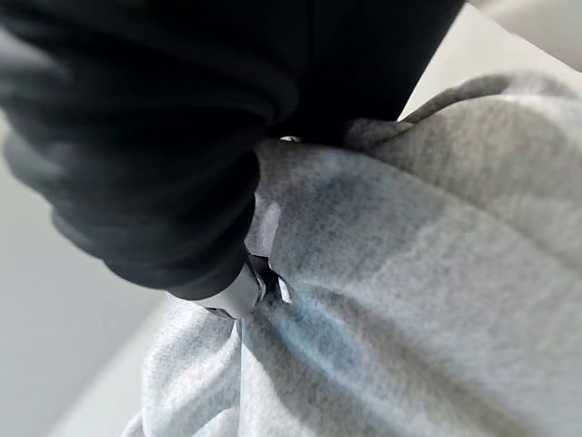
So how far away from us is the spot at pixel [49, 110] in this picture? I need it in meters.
0.045 m
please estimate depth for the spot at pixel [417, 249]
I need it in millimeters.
106 mm
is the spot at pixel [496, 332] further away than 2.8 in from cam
Yes
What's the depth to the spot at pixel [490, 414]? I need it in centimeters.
9.9 cm
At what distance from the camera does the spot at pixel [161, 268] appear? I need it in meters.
0.076 m
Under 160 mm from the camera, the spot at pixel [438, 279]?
Yes
